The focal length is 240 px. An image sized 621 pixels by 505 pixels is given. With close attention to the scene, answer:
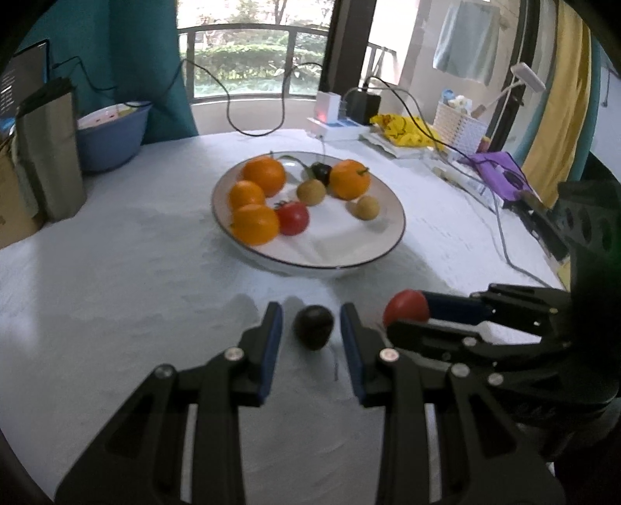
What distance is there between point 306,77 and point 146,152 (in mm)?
1806

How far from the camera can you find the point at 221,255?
17.9cm

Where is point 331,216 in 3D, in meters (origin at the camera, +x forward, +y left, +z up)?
(0.224, -0.021, 0.032)

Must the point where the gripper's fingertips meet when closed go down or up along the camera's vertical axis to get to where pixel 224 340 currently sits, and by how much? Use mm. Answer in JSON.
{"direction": "down", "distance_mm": 21}

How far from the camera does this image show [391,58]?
154.6 centimetres

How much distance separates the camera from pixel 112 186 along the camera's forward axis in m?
0.220

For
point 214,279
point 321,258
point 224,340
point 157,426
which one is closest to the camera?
point 157,426

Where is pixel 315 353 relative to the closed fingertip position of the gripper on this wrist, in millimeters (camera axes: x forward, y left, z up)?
(8, -4, -29)

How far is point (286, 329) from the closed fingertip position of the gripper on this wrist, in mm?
27

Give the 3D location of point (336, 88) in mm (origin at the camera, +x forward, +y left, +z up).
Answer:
(418, -58, 343)

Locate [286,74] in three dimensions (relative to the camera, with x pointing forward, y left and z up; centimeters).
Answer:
(147.9, 17.6, 138.1)

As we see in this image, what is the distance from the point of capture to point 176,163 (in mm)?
271

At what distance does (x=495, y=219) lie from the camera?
0.953 ft

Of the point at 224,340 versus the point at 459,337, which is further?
the point at 224,340

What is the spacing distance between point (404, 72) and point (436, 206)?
2.093 meters

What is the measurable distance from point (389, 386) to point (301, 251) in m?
0.135

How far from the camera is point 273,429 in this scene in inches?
4.02

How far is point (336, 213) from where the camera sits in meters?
0.229

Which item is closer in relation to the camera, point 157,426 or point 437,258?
point 157,426

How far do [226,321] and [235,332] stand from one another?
0.010 m

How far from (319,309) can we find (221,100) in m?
1.815

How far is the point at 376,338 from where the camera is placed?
87 millimetres

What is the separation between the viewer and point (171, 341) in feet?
0.409

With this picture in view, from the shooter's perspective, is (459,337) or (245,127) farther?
(245,127)

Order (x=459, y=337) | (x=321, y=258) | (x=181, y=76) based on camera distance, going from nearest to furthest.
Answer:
(x=459, y=337)
(x=321, y=258)
(x=181, y=76)

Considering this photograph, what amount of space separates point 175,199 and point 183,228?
53mm

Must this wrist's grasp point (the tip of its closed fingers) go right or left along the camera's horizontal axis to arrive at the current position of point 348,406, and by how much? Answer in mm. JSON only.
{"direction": "right", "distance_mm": 23}
